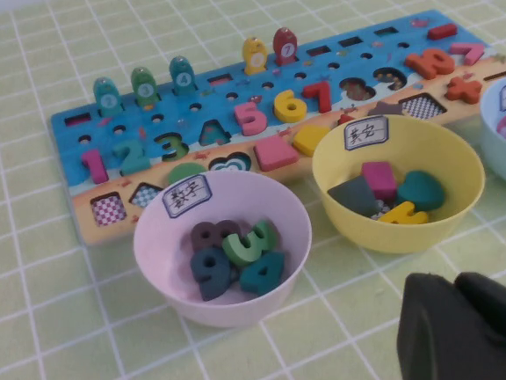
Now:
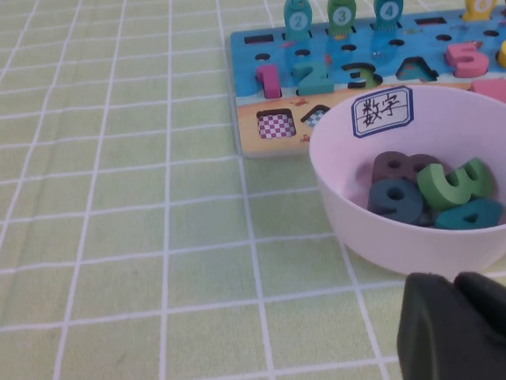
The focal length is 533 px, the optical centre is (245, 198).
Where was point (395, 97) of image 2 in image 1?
[194, 183]
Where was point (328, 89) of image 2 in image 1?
[146, 166]
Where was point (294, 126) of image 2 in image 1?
[124, 207]
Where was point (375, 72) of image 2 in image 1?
[182, 141]
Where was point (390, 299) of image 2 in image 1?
[217, 348]
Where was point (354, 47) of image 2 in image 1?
[162, 117]
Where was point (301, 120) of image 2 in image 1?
[129, 201]
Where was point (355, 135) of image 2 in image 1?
[171, 217]
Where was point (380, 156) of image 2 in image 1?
[195, 227]
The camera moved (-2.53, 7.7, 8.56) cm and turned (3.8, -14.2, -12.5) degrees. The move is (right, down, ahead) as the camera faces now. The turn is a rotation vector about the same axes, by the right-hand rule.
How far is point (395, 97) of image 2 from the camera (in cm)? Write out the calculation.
In image 1: (194, 183)
Lens distortion: small
Corrected for the turn = (194, 183) rotated by (-3.8, 14.2, 12.5) degrees = (326, 222)
Disparity in y = 222 - 97 = 125 px
Pixels from centre = 222 - 198 = 24 px
Depth = (focal length * move down - pixels from centre * move ahead) / disparity = (533 * 7.7 - 24 * 8.56) / 125 = (4104.1 - 205.44) / 125 = 3898.66 / 125 = 31.2 cm
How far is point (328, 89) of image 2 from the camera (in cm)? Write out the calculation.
In image 1: (146, 166)
Lens distortion: small
Corrected for the turn = (146, 166) rotated by (-3.8, 14.2, 12.5) degrees = (284, 195)
Disparity in y = 195 - 89 = 106 px
Pixels from centre = 195 - 198 = -3 px
Depth = (focal length * move down - pixels from centre * move ahead) / disparity = (533 * 7.7 - (-3) * 8.56) / 106 = (4104.1 - (-25.68)) / 106 = 4129.78 / 106 = 39.0 cm
